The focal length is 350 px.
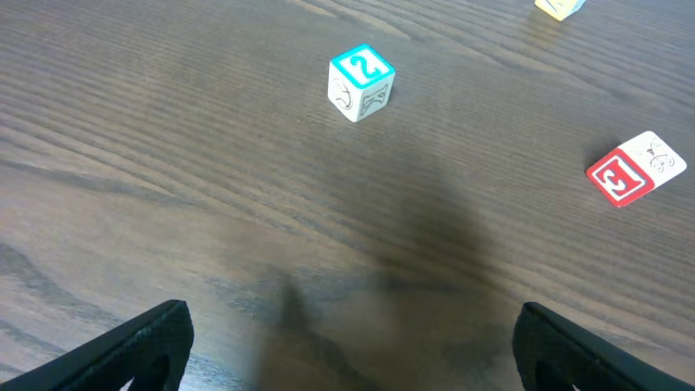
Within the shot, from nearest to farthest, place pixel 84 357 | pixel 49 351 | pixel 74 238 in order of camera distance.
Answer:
pixel 84 357 → pixel 49 351 → pixel 74 238

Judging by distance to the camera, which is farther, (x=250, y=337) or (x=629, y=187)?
(x=629, y=187)

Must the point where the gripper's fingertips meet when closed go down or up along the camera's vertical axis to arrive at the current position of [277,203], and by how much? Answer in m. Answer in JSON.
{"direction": "up", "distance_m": 0.030}

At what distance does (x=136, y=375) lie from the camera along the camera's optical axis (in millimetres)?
73

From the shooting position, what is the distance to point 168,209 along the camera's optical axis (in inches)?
7.42

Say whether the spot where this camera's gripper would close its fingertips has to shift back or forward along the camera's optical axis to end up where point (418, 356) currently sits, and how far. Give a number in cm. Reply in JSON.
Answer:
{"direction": "forward", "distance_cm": 7.2}

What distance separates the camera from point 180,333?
0.300 feet

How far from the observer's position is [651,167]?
0.196 metres

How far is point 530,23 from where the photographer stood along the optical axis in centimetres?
29.7

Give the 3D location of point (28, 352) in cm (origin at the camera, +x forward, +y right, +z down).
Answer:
(15.2, -14.0, 6.8)

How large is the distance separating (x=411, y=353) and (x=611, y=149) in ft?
0.653

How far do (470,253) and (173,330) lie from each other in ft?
0.504

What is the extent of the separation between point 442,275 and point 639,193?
127mm

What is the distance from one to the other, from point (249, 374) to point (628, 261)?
0.215m

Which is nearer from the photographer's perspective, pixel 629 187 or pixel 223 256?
pixel 223 256

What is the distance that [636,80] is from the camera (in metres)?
0.277

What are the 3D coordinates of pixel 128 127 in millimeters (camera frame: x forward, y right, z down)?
(209, -133, -41)

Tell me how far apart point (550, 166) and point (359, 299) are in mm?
152

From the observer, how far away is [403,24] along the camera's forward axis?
27.9 centimetres

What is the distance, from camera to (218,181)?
0.652 ft

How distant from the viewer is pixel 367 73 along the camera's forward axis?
0.678 ft

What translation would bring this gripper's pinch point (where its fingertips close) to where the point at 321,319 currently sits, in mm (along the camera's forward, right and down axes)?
(75, -13, 26)

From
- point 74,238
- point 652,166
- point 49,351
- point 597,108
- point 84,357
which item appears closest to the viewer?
point 84,357

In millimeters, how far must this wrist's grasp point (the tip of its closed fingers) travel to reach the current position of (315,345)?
80

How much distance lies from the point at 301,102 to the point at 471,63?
0.134 m

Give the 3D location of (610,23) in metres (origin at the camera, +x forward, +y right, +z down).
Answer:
(0.309, 0.231, -0.153)

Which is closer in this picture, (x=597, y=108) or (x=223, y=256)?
(x=223, y=256)
